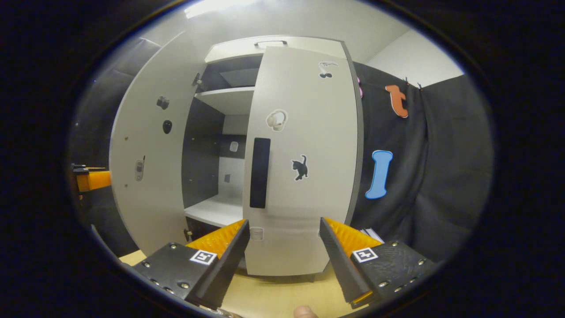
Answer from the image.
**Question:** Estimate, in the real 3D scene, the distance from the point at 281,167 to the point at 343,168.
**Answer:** 132 mm

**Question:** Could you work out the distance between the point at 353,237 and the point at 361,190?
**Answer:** 691 mm

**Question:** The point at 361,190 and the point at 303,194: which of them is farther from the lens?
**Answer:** the point at 361,190

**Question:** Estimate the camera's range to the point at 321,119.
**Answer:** 282 mm

